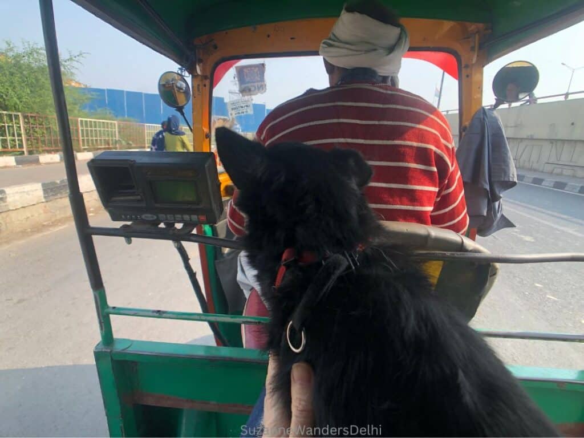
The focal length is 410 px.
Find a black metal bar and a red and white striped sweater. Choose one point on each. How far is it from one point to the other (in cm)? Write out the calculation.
Black metal bar: pixel (165, 237), depth ~ 83.5 cm
Red and white striped sweater: pixel (384, 146), depth ~ 84.2 cm
Gap in the image plane ~ 49.0 cm
Depth gap = 84.2 - 83.5 = 0.7 cm
Total distance = sqrt(gap in the image plane**2 + depth gap**2) = sqrt(49.0**2 + 0.7**2) = 49.0 cm
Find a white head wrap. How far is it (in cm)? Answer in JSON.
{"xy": [365, 44], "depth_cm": 89.2}
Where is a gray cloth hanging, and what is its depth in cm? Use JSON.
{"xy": [485, 171], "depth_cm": 118.7}
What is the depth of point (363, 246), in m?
0.688
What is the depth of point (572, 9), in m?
0.975
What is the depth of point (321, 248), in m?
0.649
